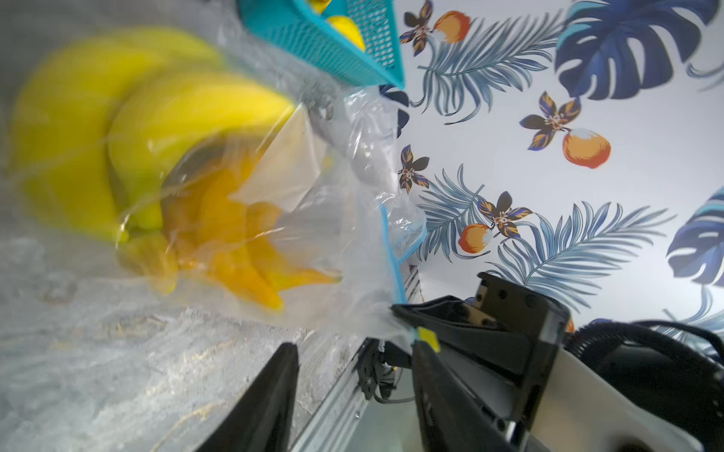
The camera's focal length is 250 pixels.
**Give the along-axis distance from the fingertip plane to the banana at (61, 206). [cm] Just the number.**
8.4

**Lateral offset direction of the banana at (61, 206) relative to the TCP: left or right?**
left

